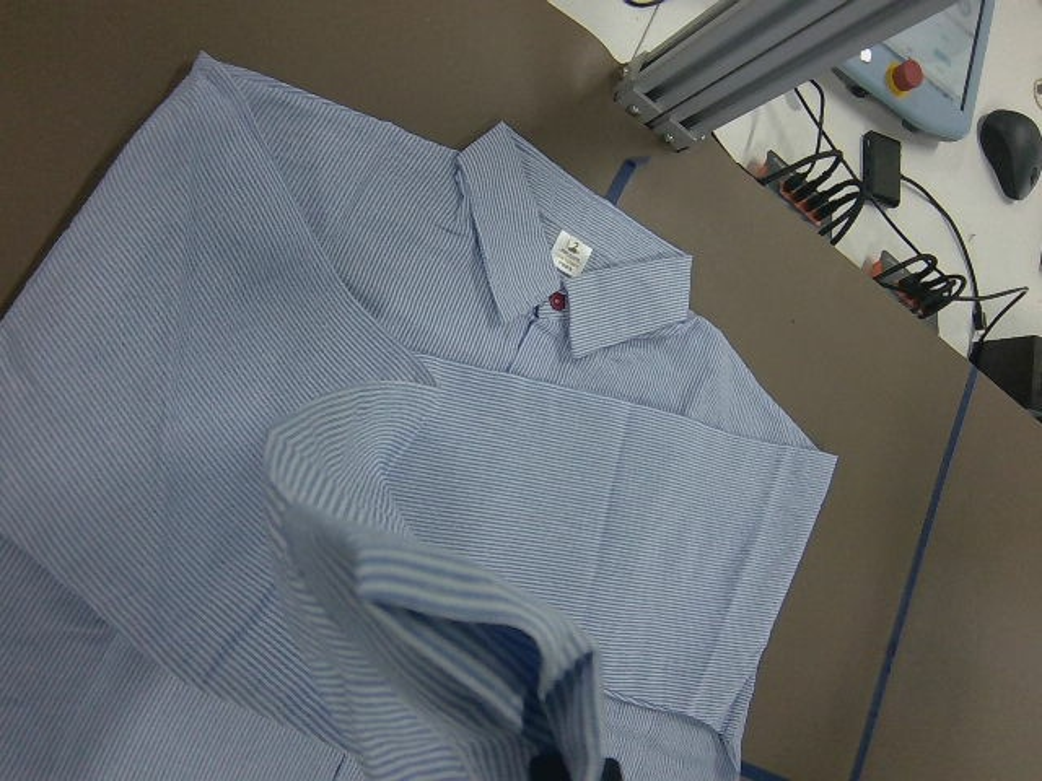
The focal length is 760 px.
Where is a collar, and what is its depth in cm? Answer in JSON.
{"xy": [630, 292], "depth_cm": 51.6}
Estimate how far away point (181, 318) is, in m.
0.391
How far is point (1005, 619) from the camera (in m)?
0.700
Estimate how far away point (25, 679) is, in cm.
35.1
